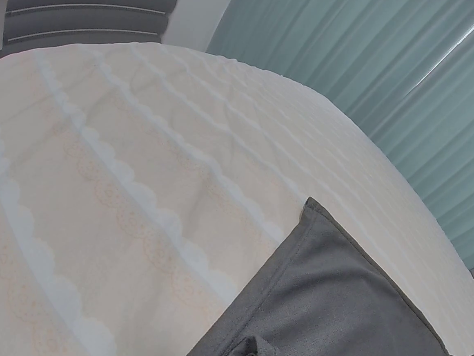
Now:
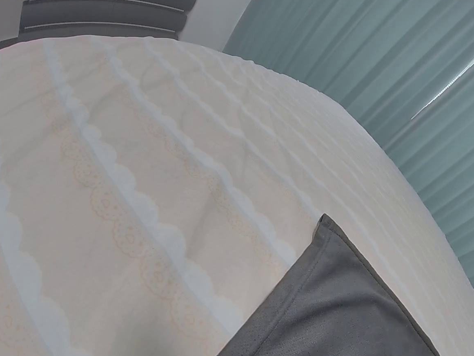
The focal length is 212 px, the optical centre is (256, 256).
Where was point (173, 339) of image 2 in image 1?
[175, 307]
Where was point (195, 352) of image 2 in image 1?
[196, 318]
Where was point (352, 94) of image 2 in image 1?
[337, 85]
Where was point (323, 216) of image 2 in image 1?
[309, 199]
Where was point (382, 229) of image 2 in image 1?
[369, 211]
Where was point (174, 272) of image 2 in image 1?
[174, 249]
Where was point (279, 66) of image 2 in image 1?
[263, 62]
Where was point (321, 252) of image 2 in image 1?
[308, 231]
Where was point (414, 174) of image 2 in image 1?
[404, 159]
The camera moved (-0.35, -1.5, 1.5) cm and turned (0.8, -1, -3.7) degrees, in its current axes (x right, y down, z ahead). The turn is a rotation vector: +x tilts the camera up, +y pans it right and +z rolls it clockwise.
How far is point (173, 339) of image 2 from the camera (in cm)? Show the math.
Same point in image 1: (175, 307)
Lens distortion: too large to triangulate
Depth ≈ 10.2 cm
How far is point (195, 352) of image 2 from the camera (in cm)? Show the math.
Same point in image 1: (196, 318)
Lens distortion: too large to triangulate
Depth ≈ 10.5 cm
